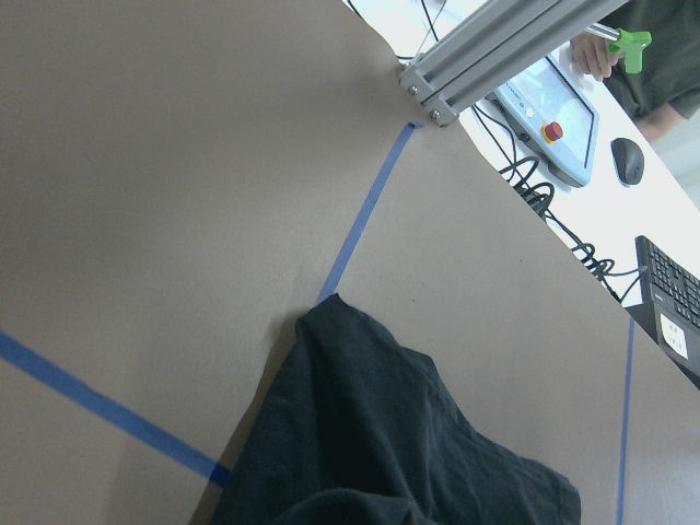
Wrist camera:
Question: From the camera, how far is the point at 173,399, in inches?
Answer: approx. 11.1 in

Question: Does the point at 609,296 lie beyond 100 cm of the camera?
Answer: no

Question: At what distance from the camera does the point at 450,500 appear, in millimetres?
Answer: approx. 362 mm

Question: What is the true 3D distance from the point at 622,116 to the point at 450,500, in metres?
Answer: approx. 1.089 m

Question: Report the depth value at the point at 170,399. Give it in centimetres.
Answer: approx. 28.1 cm

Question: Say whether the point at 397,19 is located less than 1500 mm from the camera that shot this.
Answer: yes

